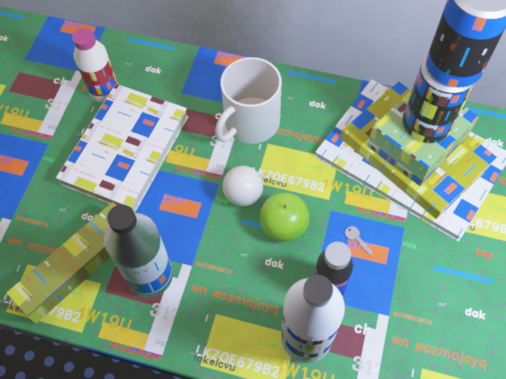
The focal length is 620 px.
From the box @ <63, 269> to the mug @ <250, 90> it is 38.1 cm.
The depth at the bottle @ <137, 251> is 70.2 cm.
Between the box @ <63, 269> and the mug @ <250, 90>, the one closer to the camera is the box.
The range from the camera to the spot at pixel <161, 1> is 136.4 cm.
Measured from the camera, the ball @ <243, 185> is 84.1 cm away.
The range from the camera to the spot at pixel <226, 335> is 80.3 cm.
Of the spot at pixel <144, 33> and the spot at pixel <180, 275>, the more remote from the camera is the spot at pixel <144, 33>.
Along the camera's viewing axis, the spot at pixel <486, 241> is 85.5 cm out.
